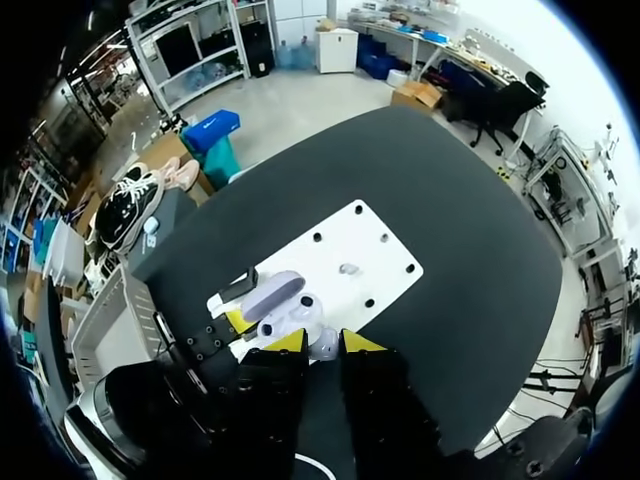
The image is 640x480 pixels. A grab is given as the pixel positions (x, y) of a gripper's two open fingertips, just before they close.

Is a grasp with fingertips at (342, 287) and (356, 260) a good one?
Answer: Yes

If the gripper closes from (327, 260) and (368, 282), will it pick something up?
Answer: Yes

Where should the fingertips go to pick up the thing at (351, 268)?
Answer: [[341, 282], [352, 261]]

